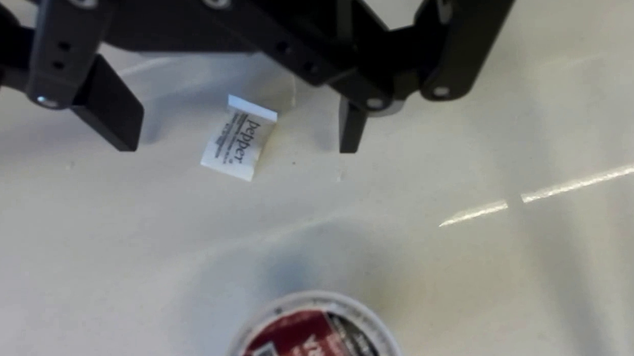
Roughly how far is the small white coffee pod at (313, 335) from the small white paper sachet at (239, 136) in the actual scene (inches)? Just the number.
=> 4.0
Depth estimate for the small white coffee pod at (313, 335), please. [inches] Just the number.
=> 4.0
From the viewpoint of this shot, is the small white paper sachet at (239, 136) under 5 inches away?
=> No
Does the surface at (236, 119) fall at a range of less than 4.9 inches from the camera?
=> No
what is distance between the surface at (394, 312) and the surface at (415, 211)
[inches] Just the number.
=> 1.7
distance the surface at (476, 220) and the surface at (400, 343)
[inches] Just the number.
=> 2.3
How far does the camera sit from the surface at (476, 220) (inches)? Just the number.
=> 6.2
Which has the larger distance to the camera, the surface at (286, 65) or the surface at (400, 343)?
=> surface at (400, 343)
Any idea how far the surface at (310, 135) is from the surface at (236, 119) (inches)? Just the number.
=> 1.4
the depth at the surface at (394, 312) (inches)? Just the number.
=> 5.8
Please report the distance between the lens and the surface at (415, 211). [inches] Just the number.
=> 6.3
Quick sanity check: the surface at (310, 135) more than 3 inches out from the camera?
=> Yes
